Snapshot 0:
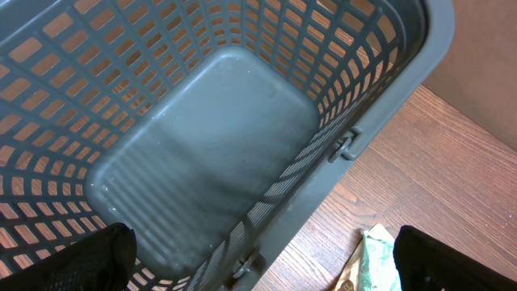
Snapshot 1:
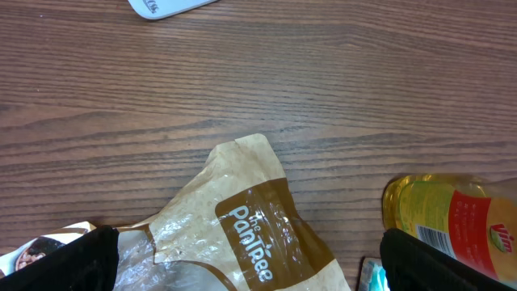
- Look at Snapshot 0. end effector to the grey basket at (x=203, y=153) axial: 30.9 centimetres.
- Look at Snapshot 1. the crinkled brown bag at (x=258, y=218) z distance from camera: 17.9 centimetres.
